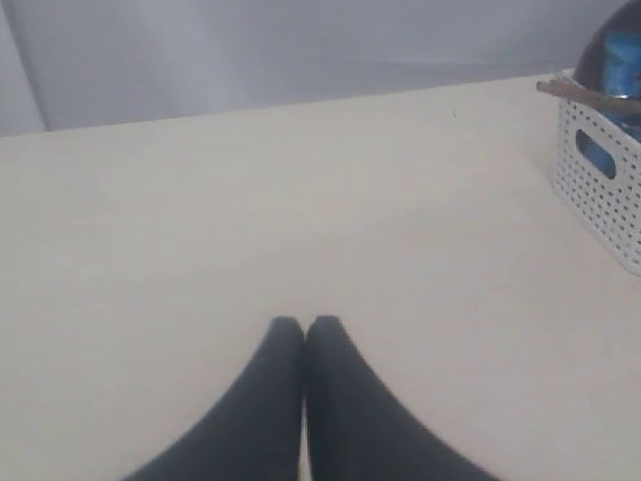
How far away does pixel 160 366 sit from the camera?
385 millimetres

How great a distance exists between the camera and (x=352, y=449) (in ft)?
0.240

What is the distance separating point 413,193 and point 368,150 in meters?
0.084

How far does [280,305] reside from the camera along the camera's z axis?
420mm

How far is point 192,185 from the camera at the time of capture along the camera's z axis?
0.553 metres

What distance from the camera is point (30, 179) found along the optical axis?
0.582m

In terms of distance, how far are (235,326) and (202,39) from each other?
431 millimetres

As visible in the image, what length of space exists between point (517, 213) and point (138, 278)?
0.932 feet

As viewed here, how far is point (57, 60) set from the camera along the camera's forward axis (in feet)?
2.364

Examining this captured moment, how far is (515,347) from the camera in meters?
0.377

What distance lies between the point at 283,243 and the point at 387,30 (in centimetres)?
37.8

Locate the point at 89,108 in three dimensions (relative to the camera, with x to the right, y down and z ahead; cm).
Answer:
(-27.7, -15.8, 75.9)

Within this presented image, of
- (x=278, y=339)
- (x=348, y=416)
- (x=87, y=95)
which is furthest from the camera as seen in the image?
(x=87, y=95)

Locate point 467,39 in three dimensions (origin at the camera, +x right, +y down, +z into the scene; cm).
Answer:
(17.4, -23.9, 75.7)

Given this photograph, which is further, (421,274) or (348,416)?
(421,274)

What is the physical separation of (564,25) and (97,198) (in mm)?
569

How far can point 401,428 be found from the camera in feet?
0.259

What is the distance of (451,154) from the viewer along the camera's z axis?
56.8cm

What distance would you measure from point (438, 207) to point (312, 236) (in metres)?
0.103

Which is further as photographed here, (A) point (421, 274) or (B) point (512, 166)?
(B) point (512, 166)

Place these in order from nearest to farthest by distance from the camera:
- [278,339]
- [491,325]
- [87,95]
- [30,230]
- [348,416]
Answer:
[348,416] → [278,339] → [491,325] → [30,230] → [87,95]

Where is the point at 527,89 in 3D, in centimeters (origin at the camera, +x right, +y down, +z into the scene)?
(21.7, -15.9, 67.2)

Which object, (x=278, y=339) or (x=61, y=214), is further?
(x=61, y=214)
